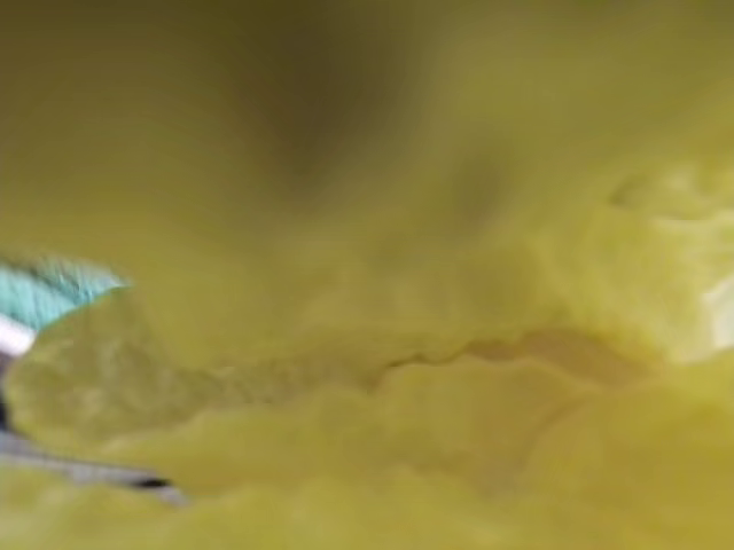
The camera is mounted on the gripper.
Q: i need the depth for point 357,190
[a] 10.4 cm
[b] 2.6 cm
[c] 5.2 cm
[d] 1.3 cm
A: a
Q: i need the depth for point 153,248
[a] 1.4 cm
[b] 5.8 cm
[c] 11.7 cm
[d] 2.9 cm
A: c
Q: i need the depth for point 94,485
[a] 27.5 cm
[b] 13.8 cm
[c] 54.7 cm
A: b
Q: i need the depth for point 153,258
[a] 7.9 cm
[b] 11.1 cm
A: b
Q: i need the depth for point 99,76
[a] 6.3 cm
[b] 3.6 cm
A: a
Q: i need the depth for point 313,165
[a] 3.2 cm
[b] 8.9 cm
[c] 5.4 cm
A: b
